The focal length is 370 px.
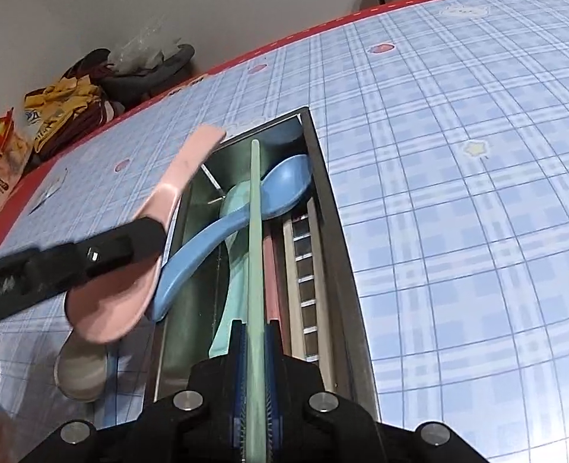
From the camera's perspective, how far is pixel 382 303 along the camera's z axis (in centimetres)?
17.0

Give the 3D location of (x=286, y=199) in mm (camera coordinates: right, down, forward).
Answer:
(2, -19, 222)

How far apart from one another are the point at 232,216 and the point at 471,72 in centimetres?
24.1

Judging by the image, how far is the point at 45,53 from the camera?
101.3 centimetres

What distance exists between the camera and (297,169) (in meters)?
0.234

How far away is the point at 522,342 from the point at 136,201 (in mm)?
349

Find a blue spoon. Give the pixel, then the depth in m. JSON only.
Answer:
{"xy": [279, 185], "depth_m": 0.230}

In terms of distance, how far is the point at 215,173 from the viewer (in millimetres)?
265

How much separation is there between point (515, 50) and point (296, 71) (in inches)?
9.77

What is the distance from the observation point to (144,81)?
3.225ft

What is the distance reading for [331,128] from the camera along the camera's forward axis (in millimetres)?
288

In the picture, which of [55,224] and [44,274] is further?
[55,224]

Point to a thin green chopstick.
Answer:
[253,221]

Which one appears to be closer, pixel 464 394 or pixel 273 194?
pixel 464 394

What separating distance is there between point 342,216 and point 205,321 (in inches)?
3.98

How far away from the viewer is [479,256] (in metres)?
0.162

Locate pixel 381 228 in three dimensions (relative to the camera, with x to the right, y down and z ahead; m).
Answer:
(0.055, -0.002, 0.201)

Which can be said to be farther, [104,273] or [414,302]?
[414,302]

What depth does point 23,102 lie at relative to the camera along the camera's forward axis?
909 mm
